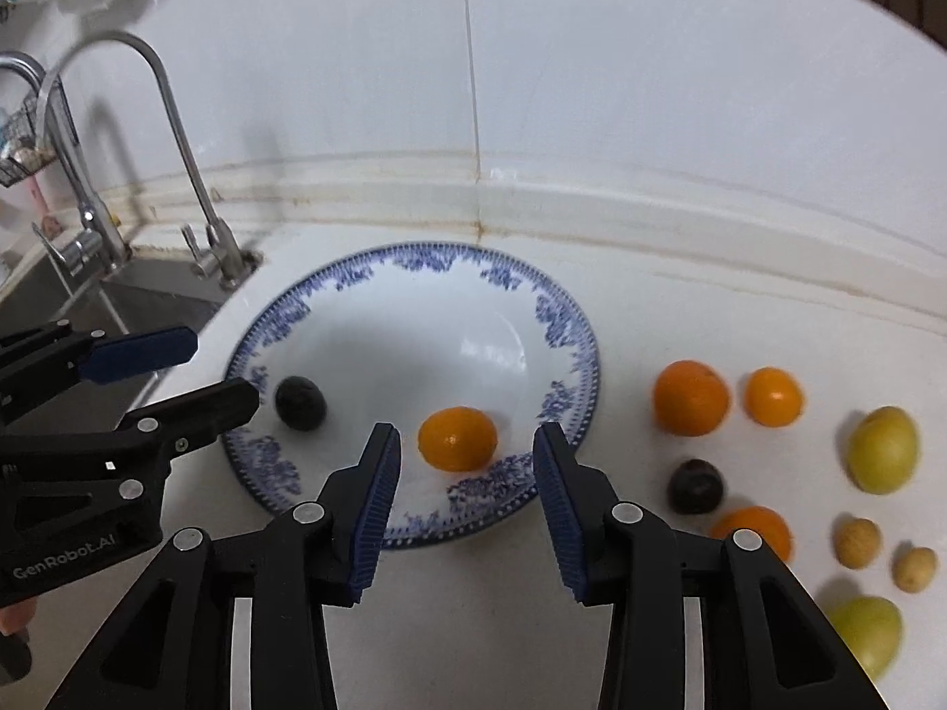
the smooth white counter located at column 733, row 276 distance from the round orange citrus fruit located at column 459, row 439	24.5 cm
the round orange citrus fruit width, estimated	3.5 cm
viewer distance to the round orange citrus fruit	17.2 cm
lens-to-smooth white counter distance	27.3 cm
